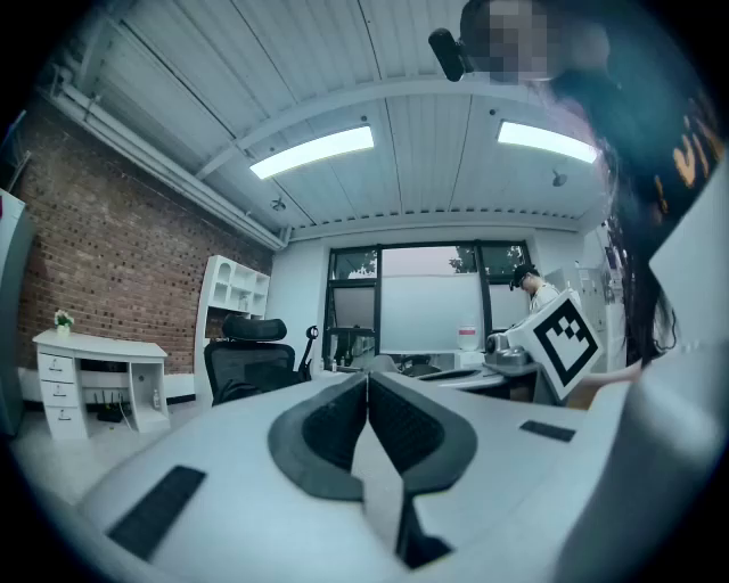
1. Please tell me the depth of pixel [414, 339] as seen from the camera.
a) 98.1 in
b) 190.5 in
a) 98.1 in
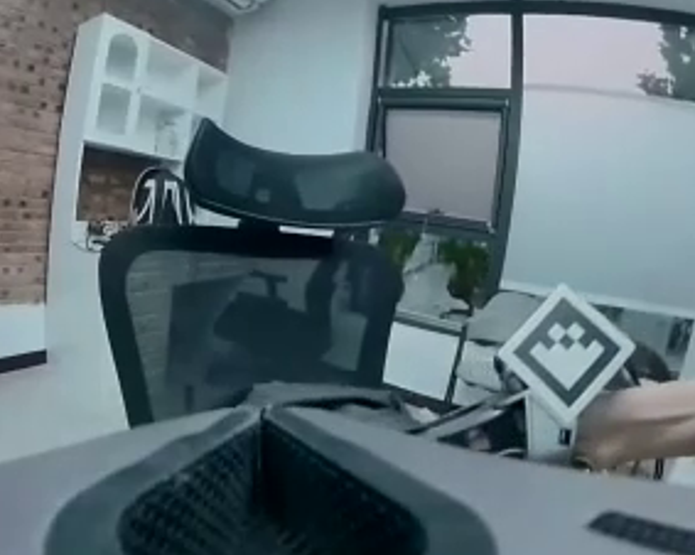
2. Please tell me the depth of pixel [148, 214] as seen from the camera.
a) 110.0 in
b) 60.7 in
b) 60.7 in
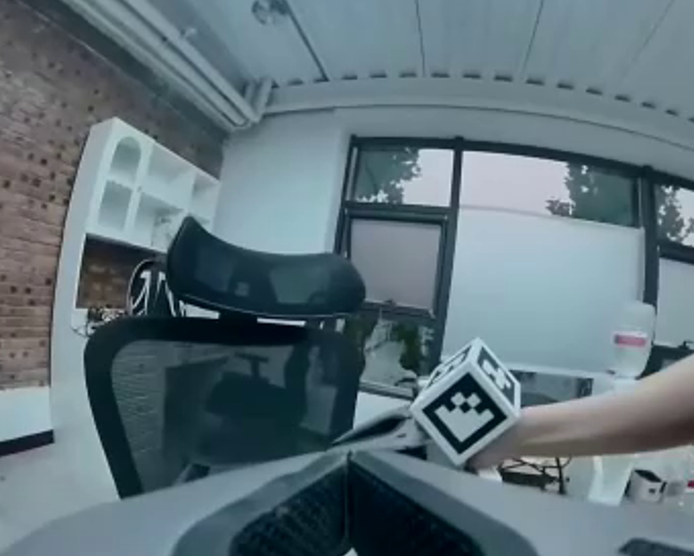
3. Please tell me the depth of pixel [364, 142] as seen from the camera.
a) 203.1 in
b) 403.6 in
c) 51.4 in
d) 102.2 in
d) 102.2 in
